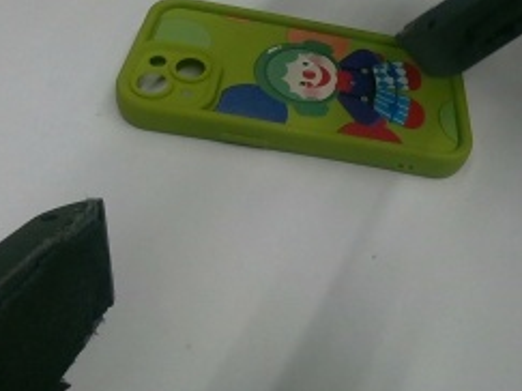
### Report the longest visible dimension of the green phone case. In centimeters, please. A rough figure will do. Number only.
15

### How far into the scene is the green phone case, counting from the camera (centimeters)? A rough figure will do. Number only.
20

